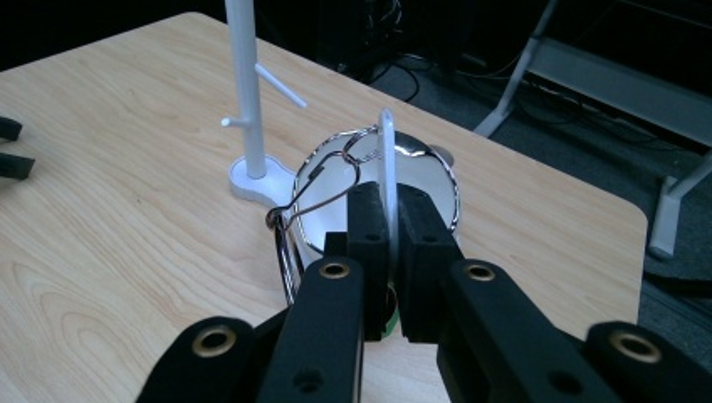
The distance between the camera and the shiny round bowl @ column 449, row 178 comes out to 285 mm.
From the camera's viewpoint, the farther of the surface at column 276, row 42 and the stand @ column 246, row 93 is the surface at column 276, row 42.
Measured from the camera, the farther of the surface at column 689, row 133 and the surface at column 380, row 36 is the surface at column 380, row 36.
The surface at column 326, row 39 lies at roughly 1614 mm from the camera.
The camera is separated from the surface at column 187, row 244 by 343 mm.
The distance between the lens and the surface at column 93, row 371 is 263 mm.
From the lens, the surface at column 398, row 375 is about 281 mm away.
